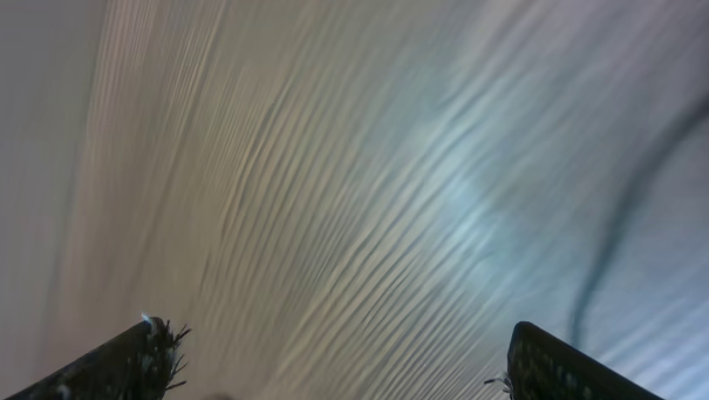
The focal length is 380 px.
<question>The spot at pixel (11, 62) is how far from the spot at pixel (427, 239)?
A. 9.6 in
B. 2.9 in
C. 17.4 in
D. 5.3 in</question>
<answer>C. 17.4 in</answer>
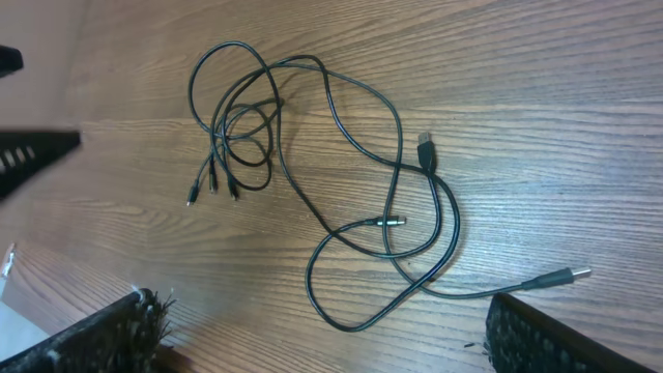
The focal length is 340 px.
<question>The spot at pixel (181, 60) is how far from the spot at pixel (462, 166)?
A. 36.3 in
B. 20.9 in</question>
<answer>B. 20.9 in</answer>
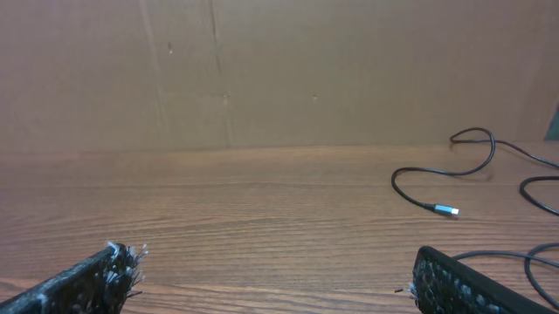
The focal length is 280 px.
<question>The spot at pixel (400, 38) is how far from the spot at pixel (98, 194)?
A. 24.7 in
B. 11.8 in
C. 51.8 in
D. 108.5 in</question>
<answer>A. 24.7 in</answer>
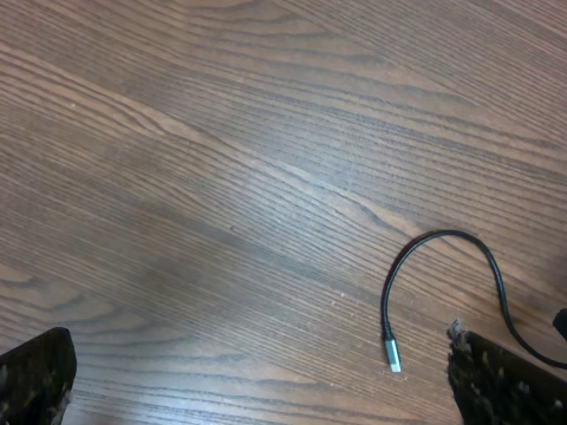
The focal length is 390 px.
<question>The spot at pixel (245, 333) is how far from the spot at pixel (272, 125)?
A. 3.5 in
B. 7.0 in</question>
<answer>B. 7.0 in</answer>
